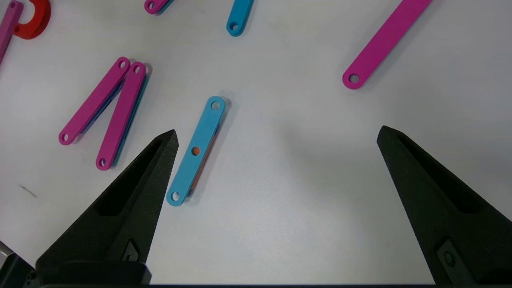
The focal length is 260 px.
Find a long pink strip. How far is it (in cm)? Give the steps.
Pixel: (104, 90)
Opposite edges: (61, 144), (128, 59)
Span in pixels = sqrt((128 - 61)^2 + (144 - 59)^2) = 108 px
Physical span ≈ 13.0 cm
Depth = focal length * physical span / span in pixels = 260 * 13.0 / 108 = 31.3 cm
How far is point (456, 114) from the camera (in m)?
0.220
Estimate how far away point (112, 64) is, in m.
0.315
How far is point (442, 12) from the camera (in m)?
0.231
